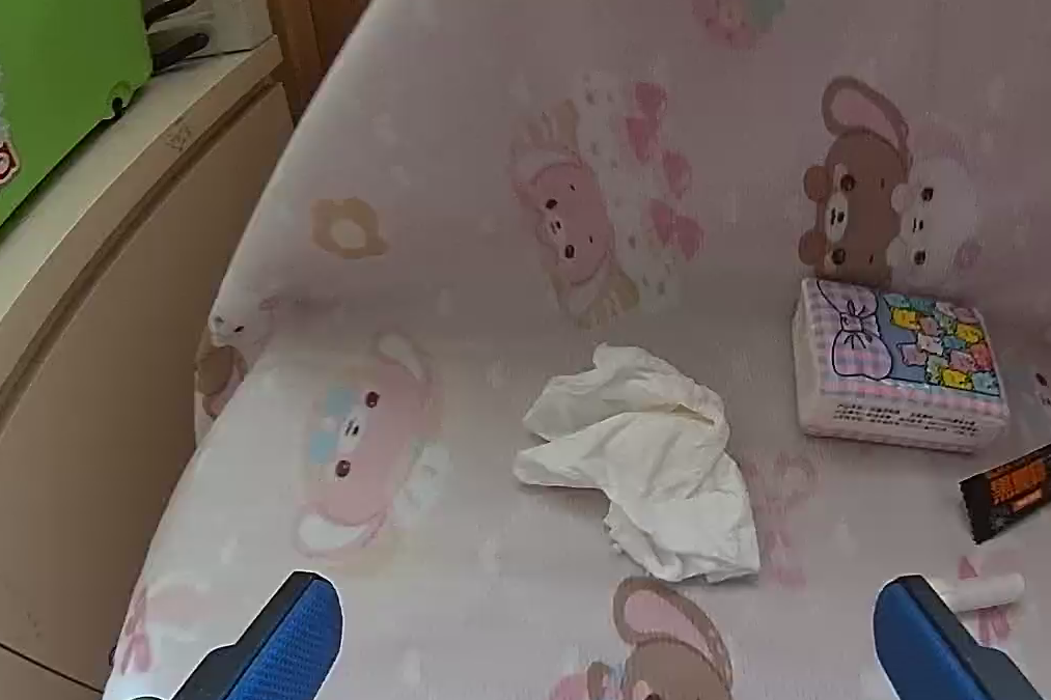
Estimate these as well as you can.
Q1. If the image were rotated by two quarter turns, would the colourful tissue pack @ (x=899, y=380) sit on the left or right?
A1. left

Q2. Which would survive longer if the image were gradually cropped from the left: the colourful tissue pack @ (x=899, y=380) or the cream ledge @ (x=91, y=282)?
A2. the colourful tissue pack

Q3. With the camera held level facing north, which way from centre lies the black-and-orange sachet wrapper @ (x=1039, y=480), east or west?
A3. east

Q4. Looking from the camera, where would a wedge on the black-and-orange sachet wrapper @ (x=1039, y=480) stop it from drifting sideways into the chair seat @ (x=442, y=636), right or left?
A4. left

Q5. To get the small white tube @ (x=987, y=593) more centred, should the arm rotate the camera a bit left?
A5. no

